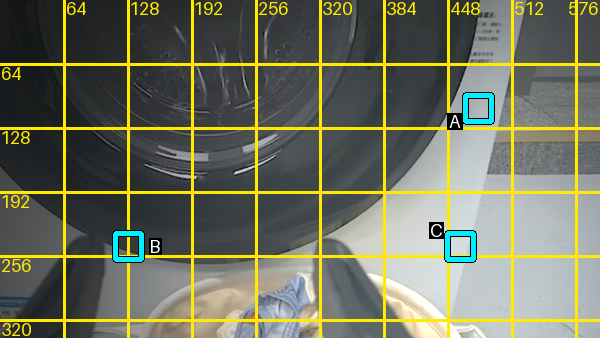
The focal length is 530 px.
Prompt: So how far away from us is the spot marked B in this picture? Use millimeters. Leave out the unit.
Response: 563

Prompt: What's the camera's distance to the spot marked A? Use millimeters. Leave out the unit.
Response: 556

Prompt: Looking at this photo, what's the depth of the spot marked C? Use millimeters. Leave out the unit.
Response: 631

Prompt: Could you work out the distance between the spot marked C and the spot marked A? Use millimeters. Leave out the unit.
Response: 169

